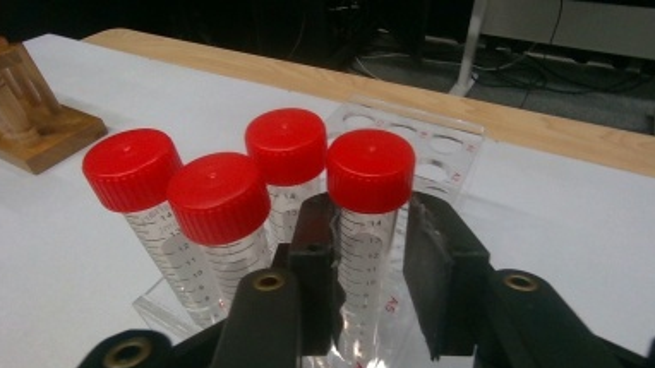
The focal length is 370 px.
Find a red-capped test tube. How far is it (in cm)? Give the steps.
Pixel: (218, 199)
Edges: (196, 242), (270, 206)
Size in pixels = √((270 − 196)² + (242 − 206)²) = 82 px
Real size ≈ 1.7 cm
Distance from the camera = focal length × real size ÷ size in pixels = 370 × 1.7 ÷ 82 = 7.7 cm
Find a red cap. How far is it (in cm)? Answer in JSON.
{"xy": [132, 161], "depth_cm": 8.5}
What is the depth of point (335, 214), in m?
0.081
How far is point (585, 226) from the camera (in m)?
0.234
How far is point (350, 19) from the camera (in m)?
1.720
